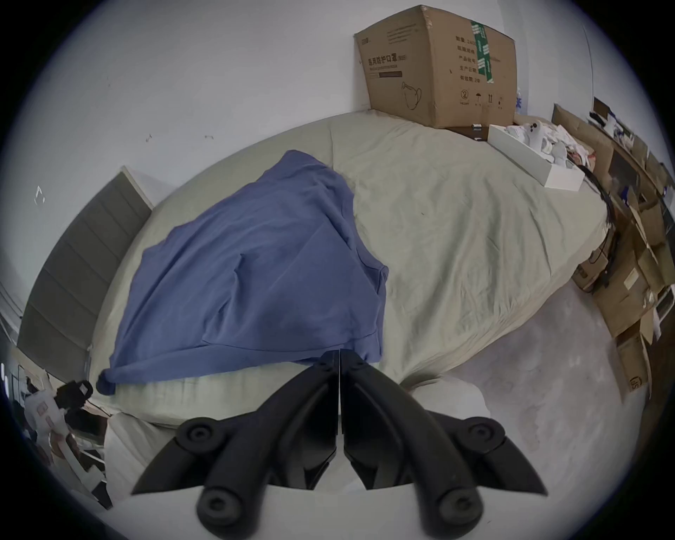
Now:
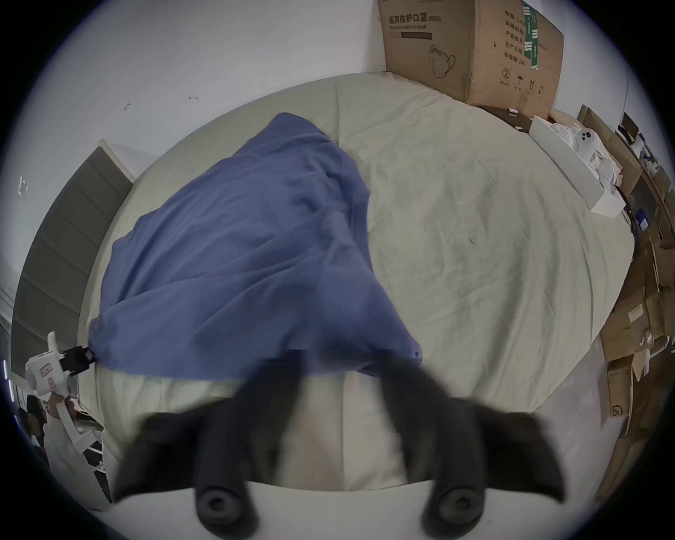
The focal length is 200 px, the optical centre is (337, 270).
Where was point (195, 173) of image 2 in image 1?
[222, 195]
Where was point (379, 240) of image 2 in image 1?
[360, 219]
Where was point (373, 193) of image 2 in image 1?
[356, 195]
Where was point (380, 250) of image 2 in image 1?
[361, 224]
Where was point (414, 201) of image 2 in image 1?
[383, 197]
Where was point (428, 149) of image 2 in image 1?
[396, 166]
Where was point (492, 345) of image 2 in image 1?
[443, 267]
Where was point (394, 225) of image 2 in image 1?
[370, 211]
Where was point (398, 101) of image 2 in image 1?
[378, 134]
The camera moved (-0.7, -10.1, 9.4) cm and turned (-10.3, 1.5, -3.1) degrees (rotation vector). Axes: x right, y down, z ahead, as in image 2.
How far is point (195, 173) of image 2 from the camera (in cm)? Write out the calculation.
Same point in image 1: (222, 195)
Lens distortion: too large to triangulate
Estimated depth ≈ 36.1 cm
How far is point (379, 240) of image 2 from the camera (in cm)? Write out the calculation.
Same point in image 1: (360, 219)
Lens distortion: small
Without the rotation = (360, 219) rotated by (10.3, -1.5, 3.1) degrees = (360, 180)
Parallax in y = 180 − 240 = -60 px
Pixels from centre = 180 − 270 = -90 px
Depth = (focal length × move down − pixels from centre × move ahead) / parallax = (200 × (-10.1) − (-90) × 9.4) / (-60) = (-2020 − (-846)) / (-60) = -1174 / (-60) = 19.6 cm
